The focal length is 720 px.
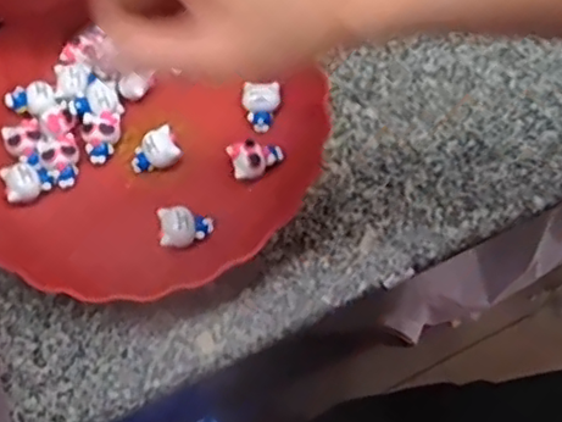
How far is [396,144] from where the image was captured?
1.647 feet

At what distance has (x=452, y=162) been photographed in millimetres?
493

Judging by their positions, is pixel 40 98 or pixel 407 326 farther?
pixel 407 326

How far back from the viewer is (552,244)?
1031 millimetres

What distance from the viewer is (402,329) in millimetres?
931

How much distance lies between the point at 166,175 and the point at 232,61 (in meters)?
0.22

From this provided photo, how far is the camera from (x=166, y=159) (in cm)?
48.7

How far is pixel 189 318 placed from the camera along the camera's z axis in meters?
0.46

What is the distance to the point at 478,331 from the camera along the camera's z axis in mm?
1161

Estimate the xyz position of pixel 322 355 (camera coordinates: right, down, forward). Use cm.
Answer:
(6.5, 22.5, 113.7)

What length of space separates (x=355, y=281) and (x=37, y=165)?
22.9 cm

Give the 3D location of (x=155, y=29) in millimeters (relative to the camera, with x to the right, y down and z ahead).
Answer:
(-51, -74, 290)

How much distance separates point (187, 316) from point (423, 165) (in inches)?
7.44

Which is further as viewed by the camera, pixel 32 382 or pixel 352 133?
pixel 352 133

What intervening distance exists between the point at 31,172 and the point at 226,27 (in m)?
0.26

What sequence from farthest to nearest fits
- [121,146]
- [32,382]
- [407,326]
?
[407,326] > [121,146] > [32,382]

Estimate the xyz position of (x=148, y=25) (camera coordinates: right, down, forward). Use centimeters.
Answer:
(-5.4, -7.6, 29.1)

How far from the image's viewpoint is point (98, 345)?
0.46 m

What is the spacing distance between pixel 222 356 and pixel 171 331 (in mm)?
37

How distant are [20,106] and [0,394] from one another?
19.6 cm

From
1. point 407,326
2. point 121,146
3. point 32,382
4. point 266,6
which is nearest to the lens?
point 266,6

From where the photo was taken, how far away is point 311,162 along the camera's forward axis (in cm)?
49.4

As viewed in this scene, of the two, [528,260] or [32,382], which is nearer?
[32,382]
